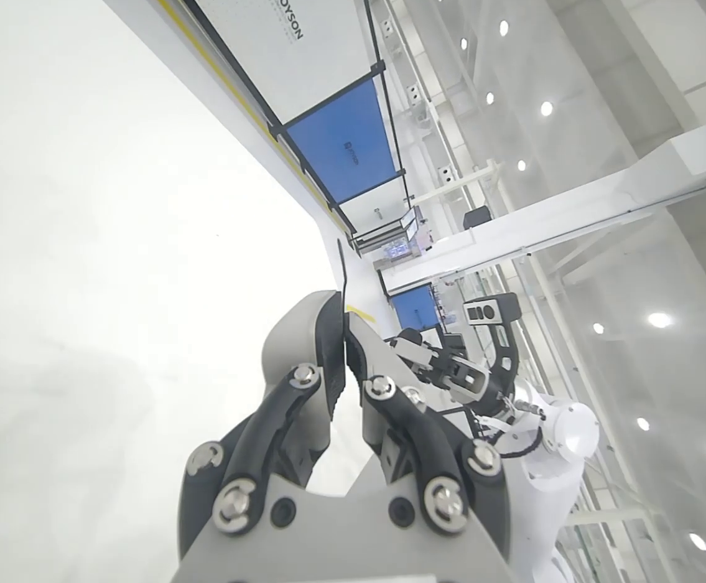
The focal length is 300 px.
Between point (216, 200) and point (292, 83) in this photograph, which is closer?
point (216, 200)

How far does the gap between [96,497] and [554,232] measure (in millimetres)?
3073

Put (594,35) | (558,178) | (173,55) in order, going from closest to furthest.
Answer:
(173,55), (594,35), (558,178)

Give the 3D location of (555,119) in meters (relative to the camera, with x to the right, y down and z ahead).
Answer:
(2.087, -1.775, 3.121)

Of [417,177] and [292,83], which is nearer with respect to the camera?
[292,83]

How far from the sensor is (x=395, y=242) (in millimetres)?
4059

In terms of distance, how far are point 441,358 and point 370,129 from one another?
2571 millimetres

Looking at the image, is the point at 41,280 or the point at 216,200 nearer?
the point at 41,280

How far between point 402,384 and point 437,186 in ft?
16.369

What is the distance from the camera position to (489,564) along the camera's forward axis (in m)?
0.052

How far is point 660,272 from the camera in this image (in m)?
2.485

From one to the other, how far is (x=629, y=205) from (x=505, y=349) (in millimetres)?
2730

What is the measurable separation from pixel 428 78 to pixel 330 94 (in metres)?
3.616

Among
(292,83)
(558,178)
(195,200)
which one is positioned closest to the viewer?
(195,200)

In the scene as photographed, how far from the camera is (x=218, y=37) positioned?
1.624m

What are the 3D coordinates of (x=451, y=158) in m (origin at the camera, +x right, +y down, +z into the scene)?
(1.508, -2.026, 4.589)

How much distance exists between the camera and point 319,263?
2.282ft

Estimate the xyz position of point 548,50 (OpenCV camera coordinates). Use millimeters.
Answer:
(1898, -2339, 2923)

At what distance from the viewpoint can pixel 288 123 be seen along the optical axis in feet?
7.305

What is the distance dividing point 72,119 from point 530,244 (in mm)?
3030

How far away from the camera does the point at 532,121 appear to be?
3440 millimetres

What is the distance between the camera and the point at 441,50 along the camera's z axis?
471.0cm

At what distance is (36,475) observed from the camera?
123 mm
